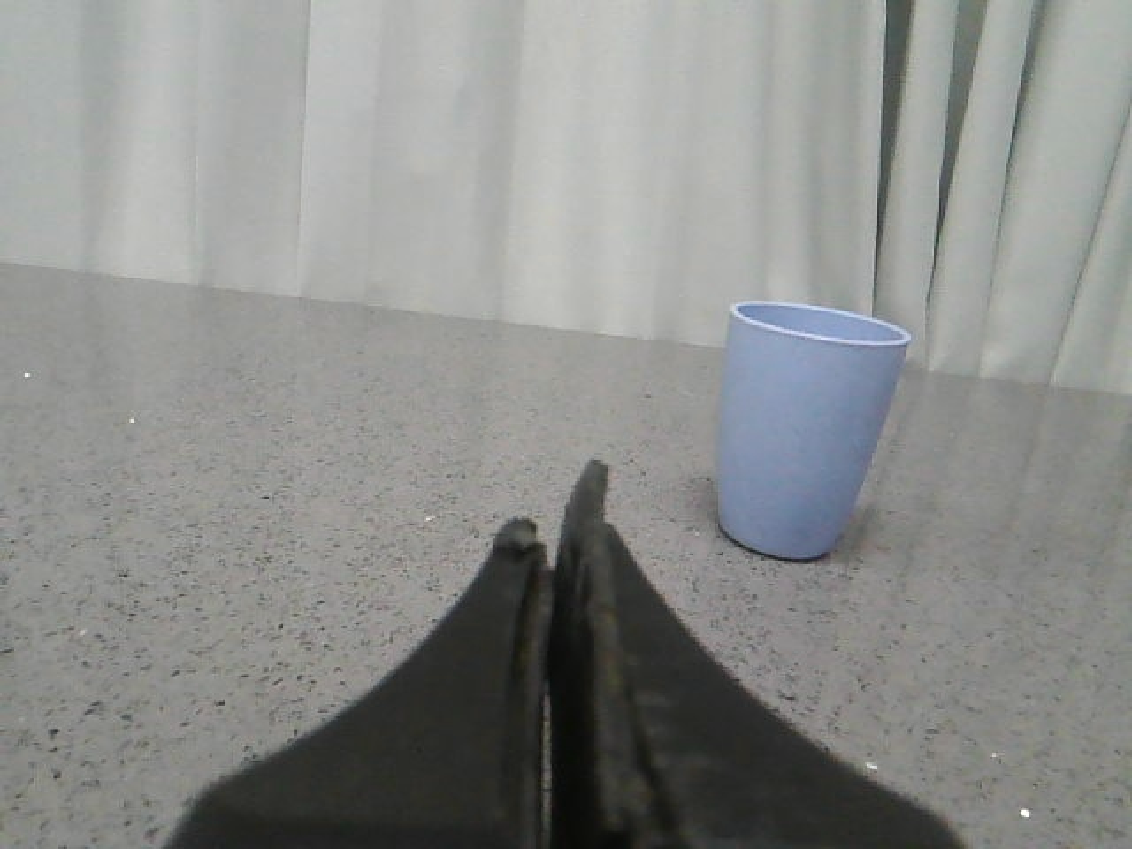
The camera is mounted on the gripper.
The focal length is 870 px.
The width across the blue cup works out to 6.7 centimetres.
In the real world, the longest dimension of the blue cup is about 12.3 centimetres.
